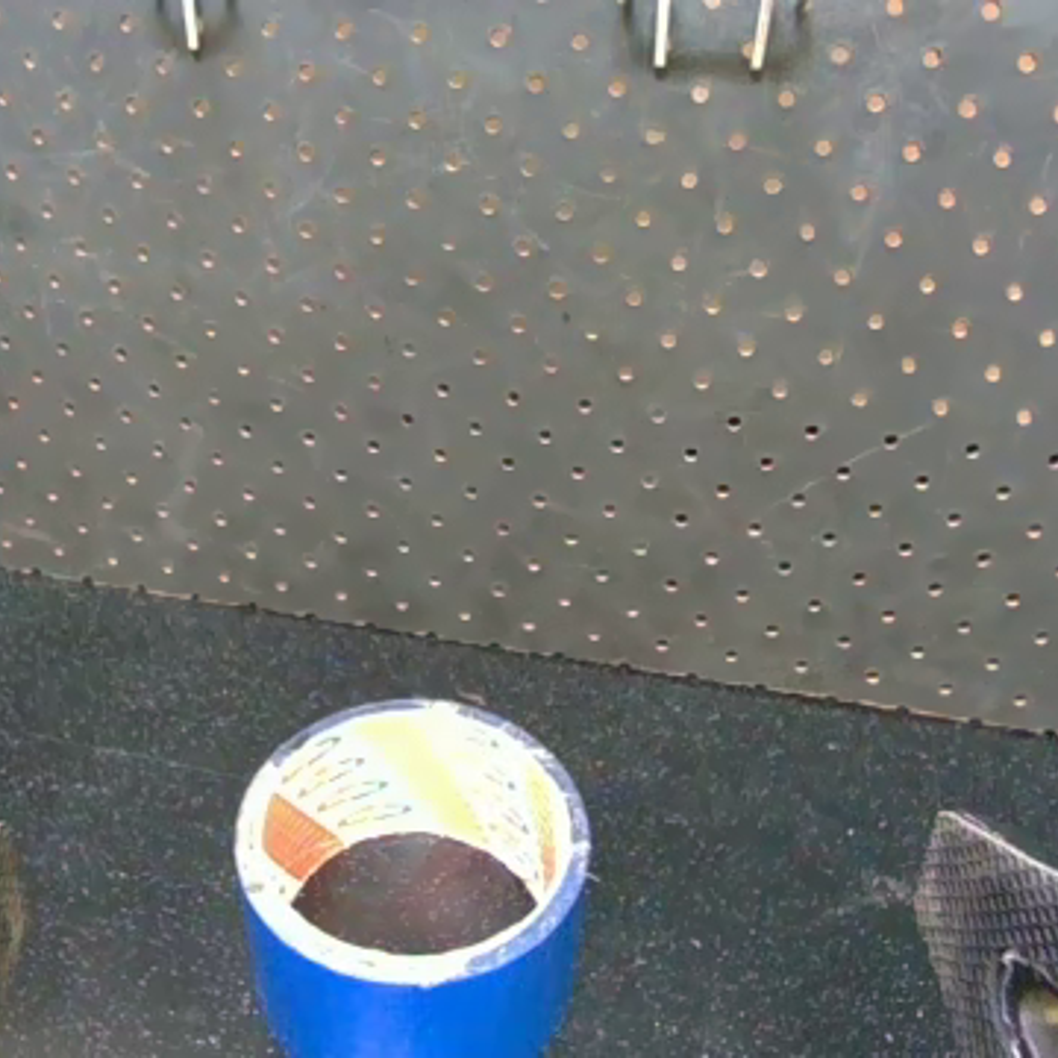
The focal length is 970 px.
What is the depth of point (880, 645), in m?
0.347
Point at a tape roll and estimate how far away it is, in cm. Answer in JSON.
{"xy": [409, 768], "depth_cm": 28.9}
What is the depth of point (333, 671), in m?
0.373
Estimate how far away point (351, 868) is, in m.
0.290
